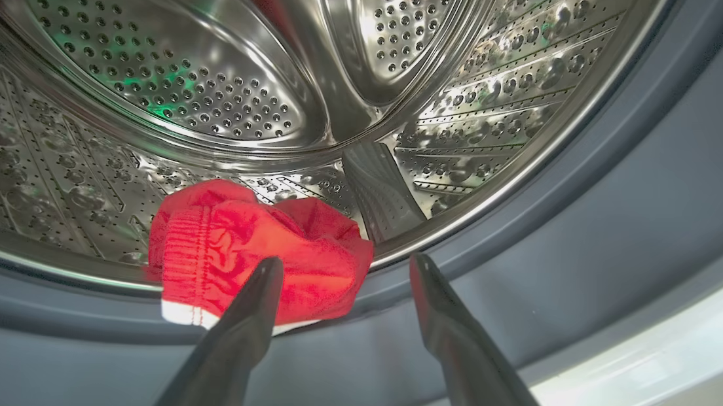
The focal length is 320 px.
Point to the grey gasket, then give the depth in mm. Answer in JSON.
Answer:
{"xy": [593, 228], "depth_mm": 139}

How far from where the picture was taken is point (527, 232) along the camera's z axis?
16.1cm

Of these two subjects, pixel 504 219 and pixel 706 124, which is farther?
pixel 504 219

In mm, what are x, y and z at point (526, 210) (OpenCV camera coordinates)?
(86, 4, 165)

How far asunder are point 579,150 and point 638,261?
60 mm

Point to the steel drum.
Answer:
(199,78)

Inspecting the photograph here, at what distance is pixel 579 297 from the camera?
128mm

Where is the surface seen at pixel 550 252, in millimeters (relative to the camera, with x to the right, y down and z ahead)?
(89, 23, 148)

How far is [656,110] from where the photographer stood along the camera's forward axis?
130 mm

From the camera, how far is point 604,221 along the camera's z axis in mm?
137

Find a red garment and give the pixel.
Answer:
(232, 248)

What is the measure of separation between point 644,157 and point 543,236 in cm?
5.1

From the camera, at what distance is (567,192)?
0.15 metres

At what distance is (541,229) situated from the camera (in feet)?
0.51

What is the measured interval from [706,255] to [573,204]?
0.172 ft

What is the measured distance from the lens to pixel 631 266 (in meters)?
0.12

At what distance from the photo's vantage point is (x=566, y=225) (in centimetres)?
14.9
